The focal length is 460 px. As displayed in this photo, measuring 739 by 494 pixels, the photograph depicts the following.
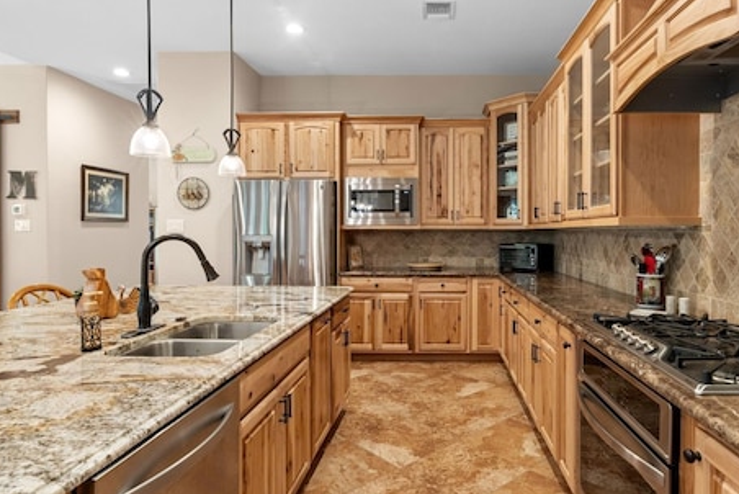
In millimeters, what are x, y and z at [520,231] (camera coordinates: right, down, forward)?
(1625, -167, 4748)

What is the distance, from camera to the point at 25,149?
17.6 ft

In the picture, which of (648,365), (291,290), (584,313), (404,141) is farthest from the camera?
(404,141)

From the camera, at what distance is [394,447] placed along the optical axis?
273cm

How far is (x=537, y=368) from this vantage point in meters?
2.60

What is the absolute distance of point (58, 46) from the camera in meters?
4.83

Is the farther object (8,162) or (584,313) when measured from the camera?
(8,162)

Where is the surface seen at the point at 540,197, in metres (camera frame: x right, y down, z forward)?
(1.44, -0.42, 3.71)

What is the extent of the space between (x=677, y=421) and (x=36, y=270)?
6054mm

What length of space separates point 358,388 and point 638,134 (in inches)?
110

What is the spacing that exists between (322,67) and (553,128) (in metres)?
2.69

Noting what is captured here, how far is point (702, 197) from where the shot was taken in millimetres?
1958

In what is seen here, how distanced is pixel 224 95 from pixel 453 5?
241 cm

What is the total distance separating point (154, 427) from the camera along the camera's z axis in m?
1.00

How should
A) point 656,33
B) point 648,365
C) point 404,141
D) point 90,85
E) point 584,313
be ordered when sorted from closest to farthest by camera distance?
point 648,365, point 656,33, point 584,313, point 404,141, point 90,85

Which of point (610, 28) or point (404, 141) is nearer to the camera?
point (610, 28)

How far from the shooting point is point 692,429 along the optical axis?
101cm

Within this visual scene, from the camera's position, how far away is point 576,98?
2.67 m

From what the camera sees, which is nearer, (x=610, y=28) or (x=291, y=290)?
(x=610, y=28)

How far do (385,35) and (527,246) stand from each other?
233 cm

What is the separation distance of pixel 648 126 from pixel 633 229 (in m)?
0.85

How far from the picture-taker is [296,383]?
2089 mm

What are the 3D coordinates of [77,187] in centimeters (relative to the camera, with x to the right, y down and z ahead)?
(-323, -68, 571)
